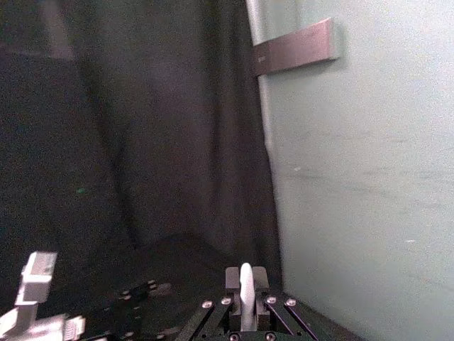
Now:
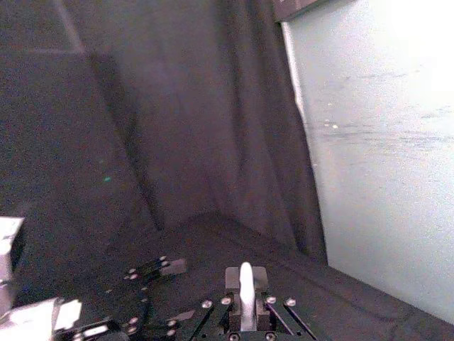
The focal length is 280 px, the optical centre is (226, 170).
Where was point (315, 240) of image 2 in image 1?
[273, 263]
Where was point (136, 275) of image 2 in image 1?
[130, 296]
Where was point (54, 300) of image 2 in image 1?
[62, 316]
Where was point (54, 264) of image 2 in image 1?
hidden
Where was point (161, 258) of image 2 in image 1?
[149, 282]
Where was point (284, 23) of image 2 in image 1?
[261, 78]
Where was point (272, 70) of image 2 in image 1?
[248, 115]
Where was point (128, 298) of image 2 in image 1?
[124, 315]
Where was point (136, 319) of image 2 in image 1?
[132, 333]
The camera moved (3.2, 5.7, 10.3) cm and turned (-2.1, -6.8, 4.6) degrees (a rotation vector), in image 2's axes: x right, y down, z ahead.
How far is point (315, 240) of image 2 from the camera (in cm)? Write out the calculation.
Same point in image 1: (273, 263)
Lens distortion: small
With the camera's turn undone = (273, 263) rotated by (2.1, 6.8, -4.6) degrees = (314, 249)
Shift in y = 249 - 240 = 9 px, too small to triangulate
Estimated depth ≈ 88.6 cm
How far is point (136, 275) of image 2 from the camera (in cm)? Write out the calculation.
Same point in image 1: (130, 296)
Lens distortion: small
With the camera's turn undone = (130, 296) rotated by (2.1, 6.8, -4.6) degrees = (176, 286)
Shift in x = 176 - 136 = 40 px
Pixels from centre = 176 - 226 = -50 px
Depth = (focal length × move right - pixels from centre × move ahead) / shift = (280 × 3.2 - (-50) × 10.3) / 40 = (896 - (-515)) / 40 = 1411 / 40 = 35.3 cm
